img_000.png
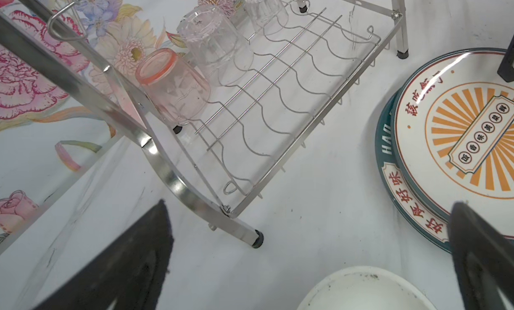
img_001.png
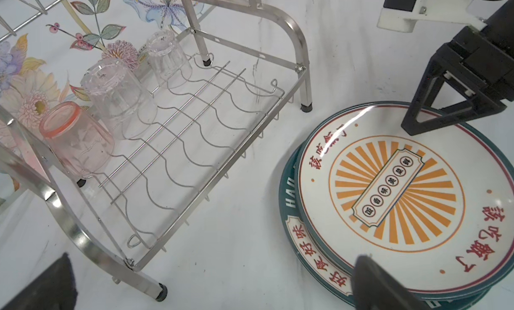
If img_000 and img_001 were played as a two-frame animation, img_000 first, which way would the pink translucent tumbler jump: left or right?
Left.
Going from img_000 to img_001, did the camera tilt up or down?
Up.
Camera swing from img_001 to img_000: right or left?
Left.
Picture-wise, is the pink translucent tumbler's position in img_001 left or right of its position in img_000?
Left.
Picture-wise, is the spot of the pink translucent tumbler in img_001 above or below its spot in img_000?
Below.
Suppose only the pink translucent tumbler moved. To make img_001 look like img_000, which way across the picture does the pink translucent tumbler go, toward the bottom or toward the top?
Toward the top.
